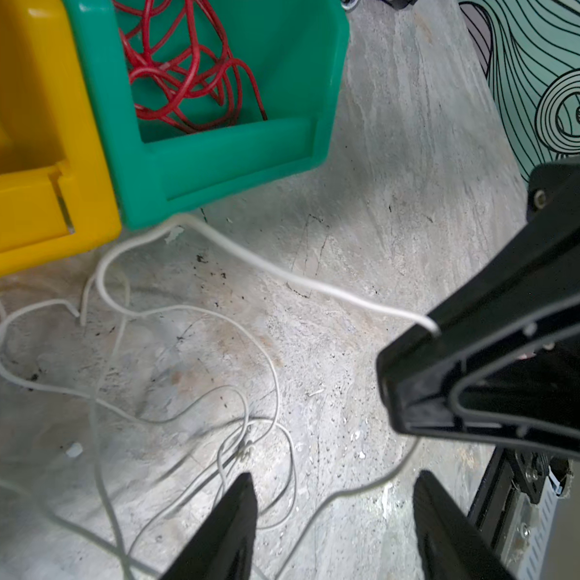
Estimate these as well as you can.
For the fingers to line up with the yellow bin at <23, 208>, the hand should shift four inches to the left.
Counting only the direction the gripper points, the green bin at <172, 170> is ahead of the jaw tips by three inches.
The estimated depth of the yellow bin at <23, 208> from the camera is four inches.
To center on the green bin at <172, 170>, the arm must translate left.
